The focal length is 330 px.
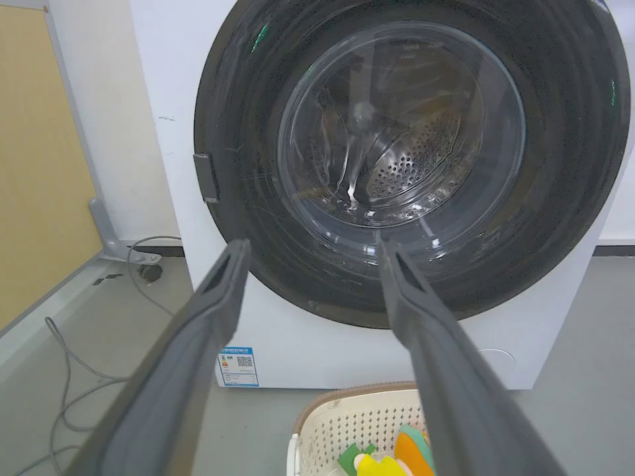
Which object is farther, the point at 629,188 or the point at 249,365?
the point at 629,188

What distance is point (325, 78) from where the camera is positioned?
39.0 cm

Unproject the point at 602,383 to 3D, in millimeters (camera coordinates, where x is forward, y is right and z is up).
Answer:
(645, 591, -304)

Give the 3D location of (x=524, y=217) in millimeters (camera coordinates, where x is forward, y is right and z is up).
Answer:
(408, 265, 26)

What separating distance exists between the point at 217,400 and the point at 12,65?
89.8 centimetres

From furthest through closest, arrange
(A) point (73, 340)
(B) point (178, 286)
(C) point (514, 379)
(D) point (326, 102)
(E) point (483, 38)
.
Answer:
1. (B) point (178, 286)
2. (A) point (73, 340)
3. (C) point (514, 379)
4. (D) point (326, 102)
5. (E) point (483, 38)

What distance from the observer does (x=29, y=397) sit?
675 mm

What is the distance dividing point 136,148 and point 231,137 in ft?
2.453

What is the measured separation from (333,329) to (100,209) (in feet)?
2.907

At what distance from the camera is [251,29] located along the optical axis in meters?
0.325

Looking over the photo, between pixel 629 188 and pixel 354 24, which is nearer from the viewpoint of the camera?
pixel 354 24

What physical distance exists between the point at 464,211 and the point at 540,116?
0.154m

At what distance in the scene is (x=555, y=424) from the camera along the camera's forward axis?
0.578 meters

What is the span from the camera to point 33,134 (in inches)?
30.94

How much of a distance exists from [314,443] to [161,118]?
50.5 cm

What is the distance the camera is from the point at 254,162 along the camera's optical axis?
41.2cm

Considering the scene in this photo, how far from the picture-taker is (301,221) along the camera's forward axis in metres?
0.472

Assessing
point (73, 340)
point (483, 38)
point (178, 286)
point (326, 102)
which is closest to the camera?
point (483, 38)

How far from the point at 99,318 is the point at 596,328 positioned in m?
1.304

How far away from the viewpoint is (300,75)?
37.9 centimetres

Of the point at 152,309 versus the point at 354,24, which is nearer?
the point at 354,24

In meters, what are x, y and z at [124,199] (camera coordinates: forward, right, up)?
(1.048, -0.632, 0.126)

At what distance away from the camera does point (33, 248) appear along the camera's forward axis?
2.671ft
